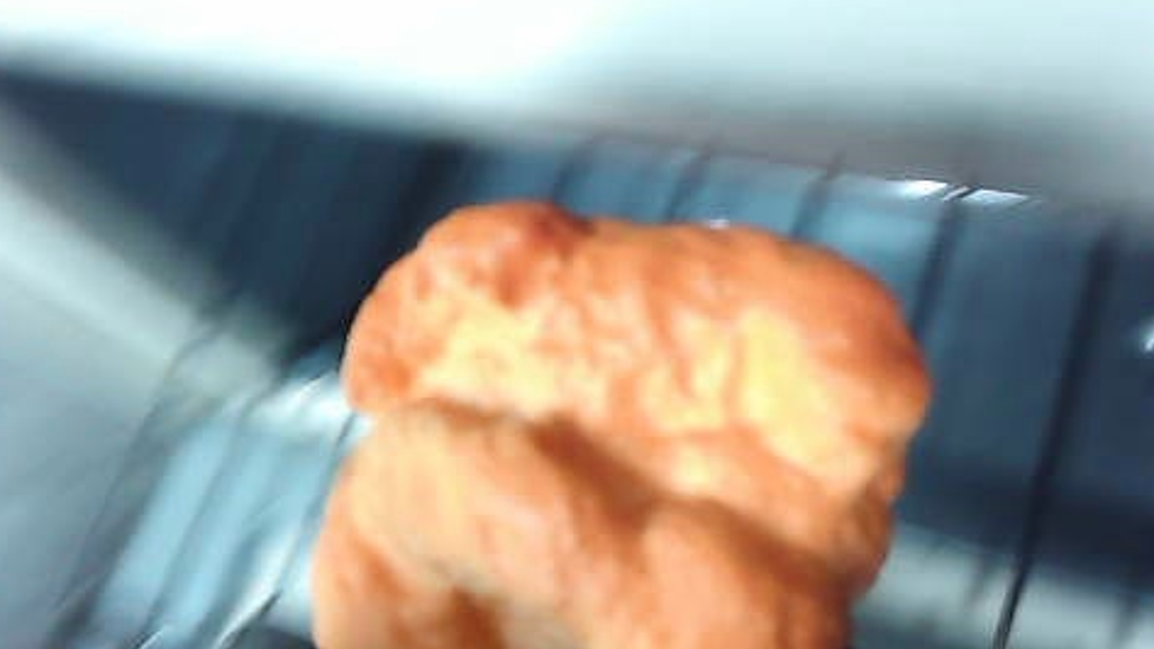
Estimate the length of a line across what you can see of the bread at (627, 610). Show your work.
Physical size: about 4.3 cm
Edges: (313, 560), (848, 646)
Size in pixels = sqrt((848 - 313)^2 + (646 - 560)^2) = 542 px
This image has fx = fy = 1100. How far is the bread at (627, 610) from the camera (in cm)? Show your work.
Depth = focal length * physical size / size in pixels = 1100 * 4.3 / 542 = 8.7 cm
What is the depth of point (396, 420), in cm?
8.9
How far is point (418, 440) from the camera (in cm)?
8.6
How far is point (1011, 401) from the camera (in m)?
0.22
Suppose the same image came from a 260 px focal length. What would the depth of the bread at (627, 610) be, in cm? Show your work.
Depth = focal length * physical size / size in pixels = 260 * 4.3 / 542 = 2.1 cm
